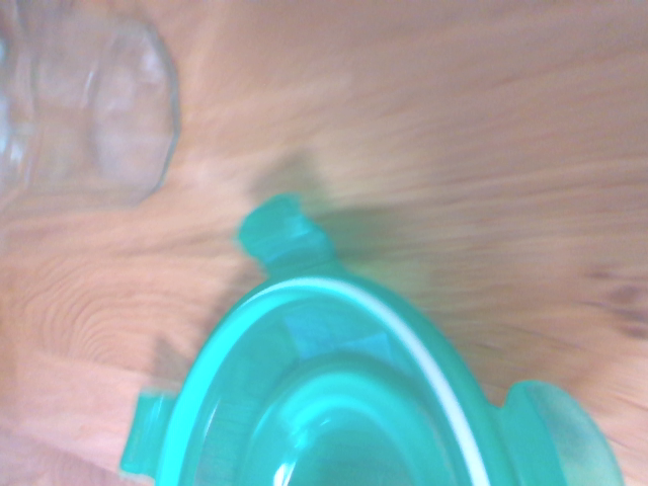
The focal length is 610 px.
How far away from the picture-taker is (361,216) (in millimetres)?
187

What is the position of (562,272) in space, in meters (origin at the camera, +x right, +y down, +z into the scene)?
(0.059, 0.007, 0.151)

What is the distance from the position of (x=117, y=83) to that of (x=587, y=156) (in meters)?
0.19

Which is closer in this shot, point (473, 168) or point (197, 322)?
point (473, 168)

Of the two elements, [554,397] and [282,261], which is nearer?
[554,397]

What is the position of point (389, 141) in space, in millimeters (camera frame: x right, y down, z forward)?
(19, -30, 178)

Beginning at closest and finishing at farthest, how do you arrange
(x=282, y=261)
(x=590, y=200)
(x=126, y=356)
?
1. (x=590, y=200)
2. (x=282, y=261)
3. (x=126, y=356)

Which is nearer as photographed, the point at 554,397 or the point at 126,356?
the point at 554,397

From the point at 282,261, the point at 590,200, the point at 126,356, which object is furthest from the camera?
the point at 126,356

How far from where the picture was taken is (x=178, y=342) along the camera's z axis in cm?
25.3

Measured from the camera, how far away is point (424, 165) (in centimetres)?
17.2

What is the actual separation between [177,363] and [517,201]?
15.9 centimetres

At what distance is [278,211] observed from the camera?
20.9 centimetres

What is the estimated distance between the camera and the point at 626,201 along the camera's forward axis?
14.1cm

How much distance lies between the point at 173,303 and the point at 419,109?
0.14 metres

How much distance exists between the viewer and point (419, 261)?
0.578ft

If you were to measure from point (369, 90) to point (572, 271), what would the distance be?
0.08 metres

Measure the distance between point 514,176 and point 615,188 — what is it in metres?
0.02

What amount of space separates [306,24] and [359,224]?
65 mm

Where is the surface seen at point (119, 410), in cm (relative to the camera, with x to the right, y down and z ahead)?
(-9.4, 7.7, 28.6)

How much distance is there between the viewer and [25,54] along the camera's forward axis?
11.85 inches

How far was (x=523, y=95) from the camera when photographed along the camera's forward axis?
0.499 ft

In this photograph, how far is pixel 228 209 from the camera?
0.23 metres
